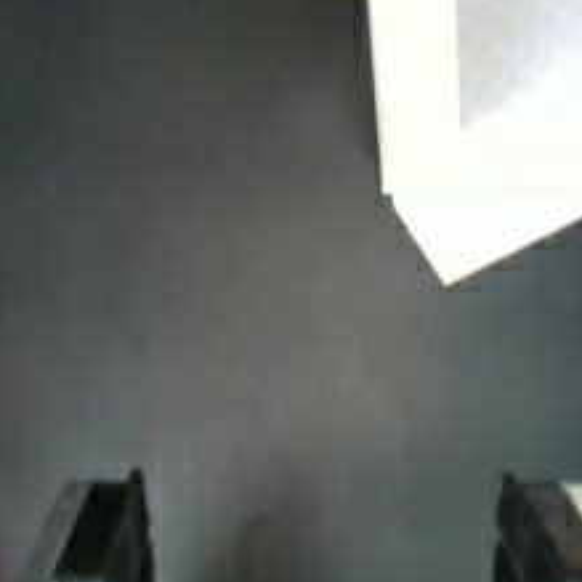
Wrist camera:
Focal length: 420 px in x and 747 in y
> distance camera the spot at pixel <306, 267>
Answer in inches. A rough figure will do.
6 inches
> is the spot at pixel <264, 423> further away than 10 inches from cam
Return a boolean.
False
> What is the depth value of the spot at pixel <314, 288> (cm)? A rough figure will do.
14 centimeters
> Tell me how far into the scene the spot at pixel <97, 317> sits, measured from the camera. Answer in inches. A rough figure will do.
5 inches
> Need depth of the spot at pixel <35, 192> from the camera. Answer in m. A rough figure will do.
0.12 meters
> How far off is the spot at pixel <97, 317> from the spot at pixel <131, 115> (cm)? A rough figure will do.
4 centimeters
